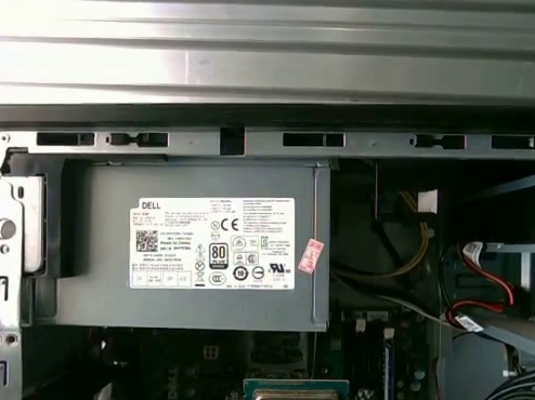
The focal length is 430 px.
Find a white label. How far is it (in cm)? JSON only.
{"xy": [191, 243], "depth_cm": 20.1}
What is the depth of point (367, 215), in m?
0.349
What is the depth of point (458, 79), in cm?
35.3
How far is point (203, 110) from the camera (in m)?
0.188
